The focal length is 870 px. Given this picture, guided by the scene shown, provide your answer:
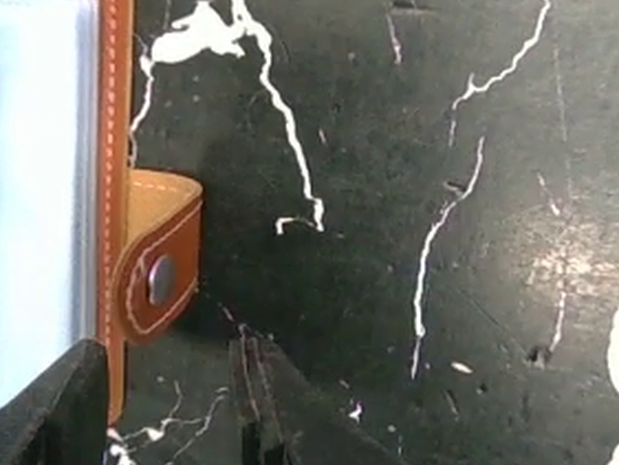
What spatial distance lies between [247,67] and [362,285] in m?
0.05

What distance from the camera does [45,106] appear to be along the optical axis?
0.13 metres

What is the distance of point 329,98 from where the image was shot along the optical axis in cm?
17.8

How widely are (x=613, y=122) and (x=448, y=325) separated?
2.05 inches

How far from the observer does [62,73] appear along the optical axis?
12.6 centimetres

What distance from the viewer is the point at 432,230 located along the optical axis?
0.18 metres

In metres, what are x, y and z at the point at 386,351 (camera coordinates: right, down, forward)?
(0.016, 0.026, 0.192)

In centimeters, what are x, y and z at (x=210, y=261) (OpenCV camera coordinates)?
(-2.2, 0.6, 19.0)

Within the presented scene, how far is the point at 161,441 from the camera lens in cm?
20.5

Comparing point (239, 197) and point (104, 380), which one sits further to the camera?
point (239, 197)

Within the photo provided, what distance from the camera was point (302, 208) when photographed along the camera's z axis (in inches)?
7.28

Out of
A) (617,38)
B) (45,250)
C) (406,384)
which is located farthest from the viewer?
(406,384)

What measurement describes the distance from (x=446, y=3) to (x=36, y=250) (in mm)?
92

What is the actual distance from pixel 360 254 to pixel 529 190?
3.6cm

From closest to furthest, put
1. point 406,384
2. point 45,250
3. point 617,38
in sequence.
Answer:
point 45,250 → point 617,38 → point 406,384

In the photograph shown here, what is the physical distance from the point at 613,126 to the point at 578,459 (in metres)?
0.07

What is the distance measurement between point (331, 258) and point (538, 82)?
54 millimetres

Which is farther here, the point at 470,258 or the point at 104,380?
the point at 470,258

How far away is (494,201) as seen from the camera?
0.18 m

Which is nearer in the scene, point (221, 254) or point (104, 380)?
point (104, 380)

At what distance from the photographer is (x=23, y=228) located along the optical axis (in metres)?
0.13

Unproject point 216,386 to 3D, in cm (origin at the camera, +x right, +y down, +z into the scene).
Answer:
(-2.2, 3.6, 19.9)

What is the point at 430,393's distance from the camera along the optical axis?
194mm
